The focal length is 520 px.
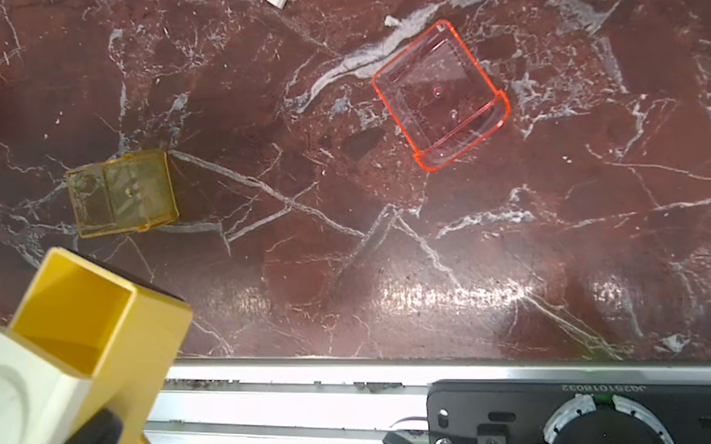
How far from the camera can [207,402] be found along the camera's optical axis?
1.250 feet

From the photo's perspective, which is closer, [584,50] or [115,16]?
[584,50]

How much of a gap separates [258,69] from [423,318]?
0.597ft

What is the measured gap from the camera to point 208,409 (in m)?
0.382

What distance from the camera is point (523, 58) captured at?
0.949 feet

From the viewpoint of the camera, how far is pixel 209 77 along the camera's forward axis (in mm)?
335

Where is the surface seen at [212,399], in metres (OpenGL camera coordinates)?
(-0.104, -0.119, -0.379)

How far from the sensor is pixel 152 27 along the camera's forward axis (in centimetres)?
33.8

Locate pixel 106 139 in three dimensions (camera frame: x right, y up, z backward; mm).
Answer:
(-179, 56, -363)

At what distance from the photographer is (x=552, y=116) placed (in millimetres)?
291

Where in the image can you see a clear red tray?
[442, 95]

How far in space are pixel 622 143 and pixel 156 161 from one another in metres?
0.293

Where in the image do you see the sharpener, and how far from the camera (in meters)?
[67,366], 0.190 meters

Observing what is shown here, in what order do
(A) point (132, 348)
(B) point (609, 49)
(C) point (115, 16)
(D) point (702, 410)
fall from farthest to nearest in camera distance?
(C) point (115, 16) → (D) point (702, 410) → (B) point (609, 49) → (A) point (132, 348)

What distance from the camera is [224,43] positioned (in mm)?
328

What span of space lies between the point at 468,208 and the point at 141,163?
22.3cm

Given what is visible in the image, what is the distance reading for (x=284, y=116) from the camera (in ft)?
1.077

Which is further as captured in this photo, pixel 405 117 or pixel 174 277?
pixel 174 277

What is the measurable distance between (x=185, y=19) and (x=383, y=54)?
0.441ft
